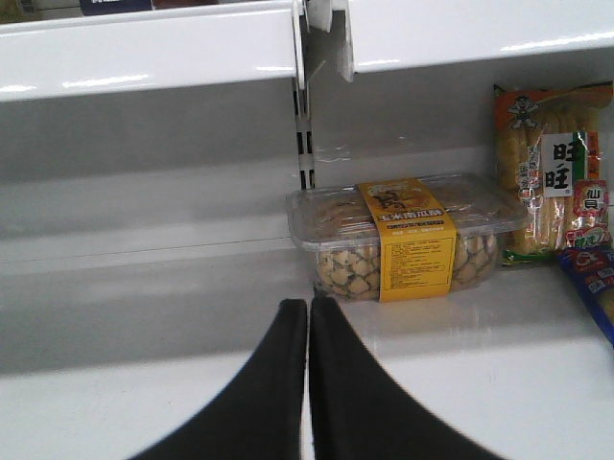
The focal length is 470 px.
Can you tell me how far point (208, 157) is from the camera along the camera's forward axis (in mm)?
578

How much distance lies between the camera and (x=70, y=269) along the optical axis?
0.628 m

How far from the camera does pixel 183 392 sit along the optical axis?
0.407 metres

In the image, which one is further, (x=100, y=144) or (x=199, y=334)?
(x=100, y=144)

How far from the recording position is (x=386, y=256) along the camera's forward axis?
1.486ft

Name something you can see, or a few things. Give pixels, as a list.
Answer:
- clear snack tub (402, 235)

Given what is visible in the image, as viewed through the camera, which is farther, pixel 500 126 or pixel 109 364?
pixel 500 126

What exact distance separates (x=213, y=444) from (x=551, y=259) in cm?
54.5

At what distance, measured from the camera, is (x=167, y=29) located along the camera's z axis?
0.631 feet

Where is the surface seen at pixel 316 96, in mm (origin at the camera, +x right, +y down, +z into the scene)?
(10, -138, 553)

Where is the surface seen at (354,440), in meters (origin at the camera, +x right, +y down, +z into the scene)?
(0.006, 0.029, 0.062)

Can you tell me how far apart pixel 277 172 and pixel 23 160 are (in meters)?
0.303

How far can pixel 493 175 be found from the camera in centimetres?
58.8

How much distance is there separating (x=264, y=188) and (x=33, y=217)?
293 mm

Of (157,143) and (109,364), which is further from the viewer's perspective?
(157,143)

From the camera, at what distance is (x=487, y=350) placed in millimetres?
417

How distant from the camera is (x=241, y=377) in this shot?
81 mm

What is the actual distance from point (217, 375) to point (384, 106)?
0.347 meters
